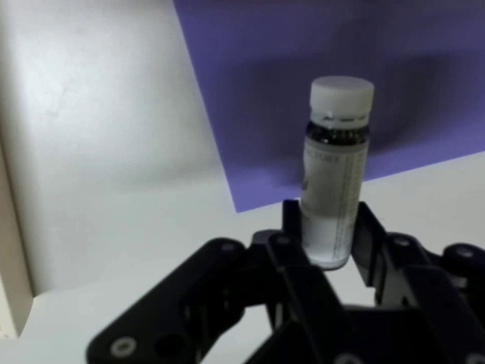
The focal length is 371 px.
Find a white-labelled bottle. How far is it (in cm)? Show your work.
Position in the image: (337, 166)
Edge pixels: (303, 169), (362, 176)
Size in pixels = √((362 - 303)² + (176 - 169)²) = 59 px
Actual size ≈ 2.4 cm
Depth = focal length · actual size / size in pixels = 371 · 2.4 / 59 = 15.1 cm
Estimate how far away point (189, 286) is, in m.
0.101
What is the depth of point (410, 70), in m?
0.188
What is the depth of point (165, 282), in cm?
10.3
